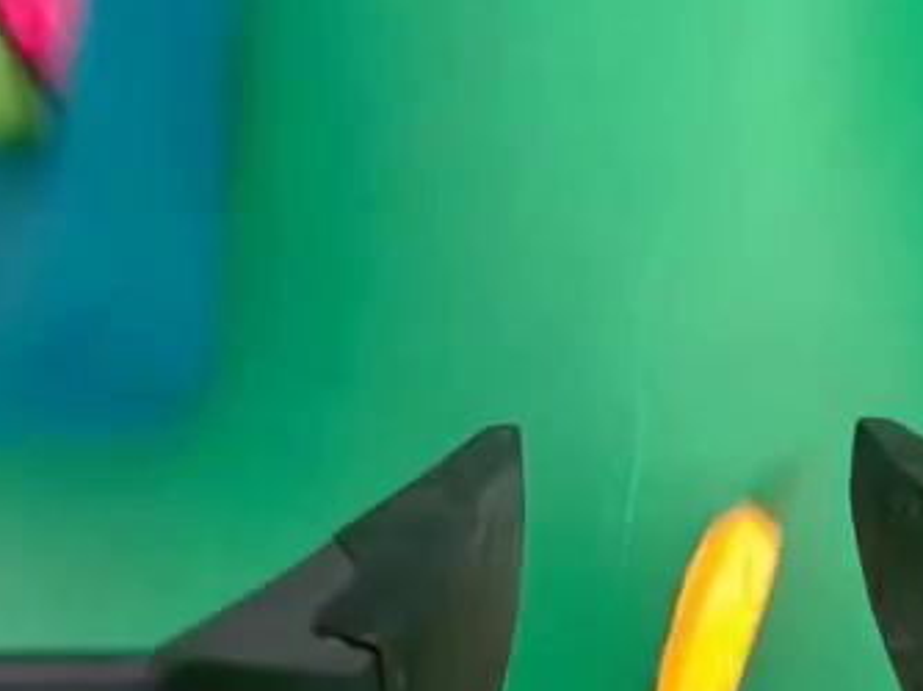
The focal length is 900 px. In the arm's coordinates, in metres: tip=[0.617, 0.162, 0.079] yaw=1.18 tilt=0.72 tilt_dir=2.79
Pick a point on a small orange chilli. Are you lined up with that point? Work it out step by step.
Small orange chilli: pixel (714, 642)
Spot straight below the gripper: (657, 529)
Gap right in the image ~ 0.009 m
Gap up in the image ~ -0.020 m
Image right, in the arm's axes = (cos(yaw), sin(yaw)) = (cos(1.18), sin(1.18)) = (0.381, 0.925)
Image up, in the arm's axes = (-sin(yaw), cos(yaw)) = (-0.925, 0.381)
Move = gap right * image right + gap up * image up = 0.009 * (0.381, 0.925) + (-0.020) * (-0.925, 0.381) = (0.022, 0.001) m
Goal = tip + move = (0.617, 0.162) + (0.022, 0.001) = (0.639, 0.163) m
Distance to move = sqrt(0.022**2 + 0.001**2) = 0.022 m
Lined up (within 0.02 m)? 0.022 >= 0.02, so no
